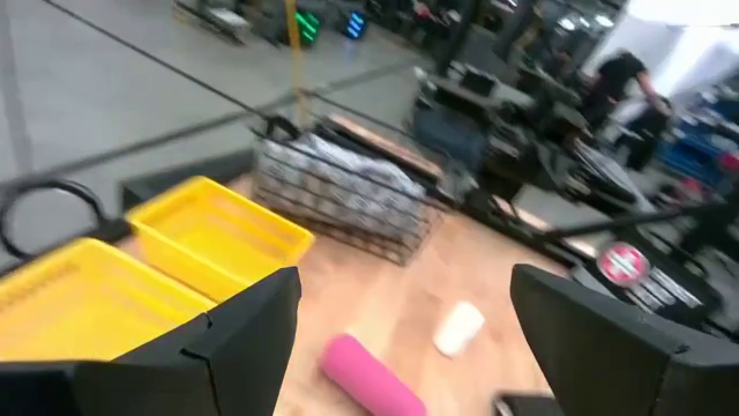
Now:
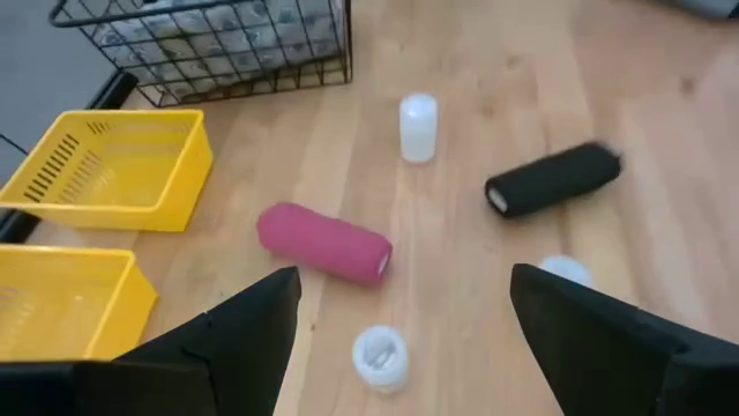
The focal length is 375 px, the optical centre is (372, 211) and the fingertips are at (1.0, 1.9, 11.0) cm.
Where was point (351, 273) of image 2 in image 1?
out of view
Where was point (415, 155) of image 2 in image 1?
[447, 346]
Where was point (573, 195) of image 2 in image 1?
out of view
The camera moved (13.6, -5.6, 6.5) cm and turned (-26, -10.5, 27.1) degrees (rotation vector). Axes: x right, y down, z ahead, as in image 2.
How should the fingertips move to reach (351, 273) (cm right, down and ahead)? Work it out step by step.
Same point in image 1: out of view, so can't triangulate
Estimated depth ≈ 27.4 cm
Right of the camera = (x − centre x) × depth / focal length = (351 − 372) × 27.4 / 375 = -1.5 cm
Down from the camera = (y − centre y) × depth / focal length = (273 − 211) × 27.4 / 375 = 4.5 cm
From the fingertips = (right, down, depth) − fingertips = (-1.5, 4.5, 27.4) − (1.0, 1.9, 11.0) = (-2.5, 2.6, 16.4) cm
Would the fingertips close on that exact spot? no
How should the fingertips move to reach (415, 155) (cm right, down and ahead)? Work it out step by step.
Same point in image 1: (447, 346)
Lens distortion: small
Without the rotation = (447, 346) rotated by (26, 10.5, -27.1) degrees = (532, 112)
Shift in x = 532 − 415 = 117 px
Pixels from centre = 532 − 372 = 160 px
Depth = (focal length × move right − pixels from centre × move ahead) / shift = (375 × 13.6 − 160 × 6.5) / 117 = (5100 − 1040) / 117 = 4060 / 117 = 34.7 cm
Right of the camera = (x − centre x) × depth / focal length = (415 − 372) × 34.7 / 375 = 4.0 cm
Down from the camera = (y − centre y) × depth / focal length = (155 − 211) × 34.7 / 375 = -5.2 cm
From the fingertips = (right, down, depth) − fingertips = (4.0, -5.2, 34.7) − (1.0, 1.9, 11.0) = (3.0, -7.1, 23.7) cm
Would the fingertips close on that exact spot? no
